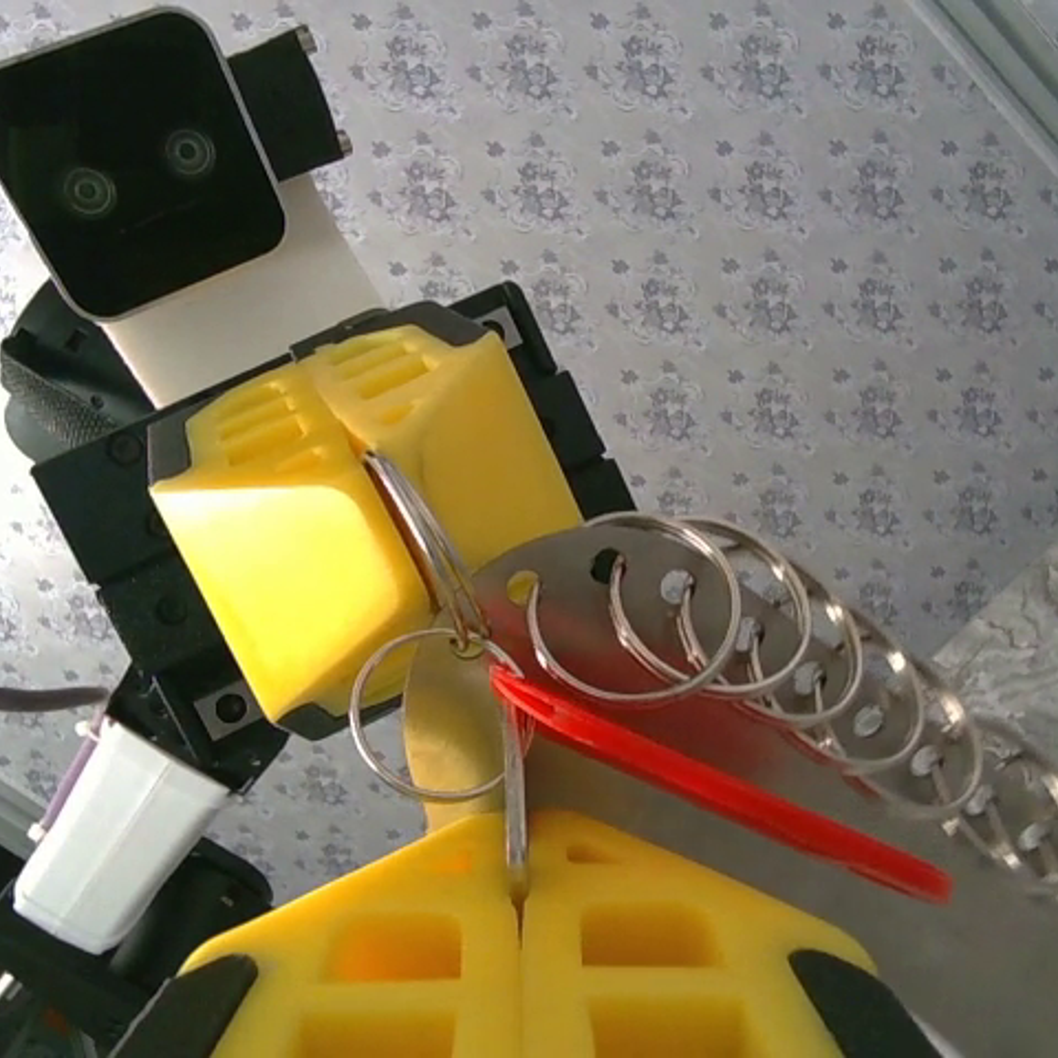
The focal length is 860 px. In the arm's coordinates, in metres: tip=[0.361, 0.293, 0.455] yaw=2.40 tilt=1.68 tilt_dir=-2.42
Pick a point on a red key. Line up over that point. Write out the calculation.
Red key: pixel (728, 790)
Where the gripper would land: (519, 855)
Gap right in the picture ≈ 0.022 m
Gap up in the picture ≈ -0.005 m, ignoring height (the point only appears above the landing spot because of the viewpoint)
Picture right, in the arm's axes = (cos(yaw), sin(yaw)) = (cos(2.40), sin(2.40)) = (-0.737, 0.675)
Picture up, in the arm's axes = (-sin(yaw), cos(yaw)) = (-0.675, -0.737)
Move = gap right · picture right + gap up · picture up = 0.022 · (-0.737, 0.675) + (-0.005) · (-0.675, -0.737) = (-0.013, 0.019) m
Goal = tip + move = (0.361, 0.293) + (-0.013, 0.019) = (0.348, 0.312) m
Length of the move = √((-0.013)² + 0.019²) = 0.023 m
Already lined up (within 0.02 m)? 0.023 ≥ 0.02, so no
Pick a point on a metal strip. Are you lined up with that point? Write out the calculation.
Metal strip: pixel (796, 739)
Where the gripper would land: (519, 855)
Gap right in the picture ≈ 0.028 m
Gap up in the picture ≈ 0.015 m
Picture right, in the arm's axes = (cos(yaw), sin(yaw)) = (cos(2.40), sin(2.40)) = (-0.737, 0.675)
Picture up, in the arm's axes = (-sin(yaw), cos(yaw)) = (-0.675, -0.737)
Move = gap right · picture right + gap up · picture up = 0.028 · (-0.737, 0.675) + 0.015 · (-0.675, -0.737) = (-0.031, 0.008) m
Goal = tip + move = (0.361, 0.293) + (-0.031, 0.008) = (0.330, 0.301) m
Length of the move = √((-0.031)² + 0.008²) = 0.032 m
Lined up (within 0.02 m)? 0.032 ≥ 0.02, so no
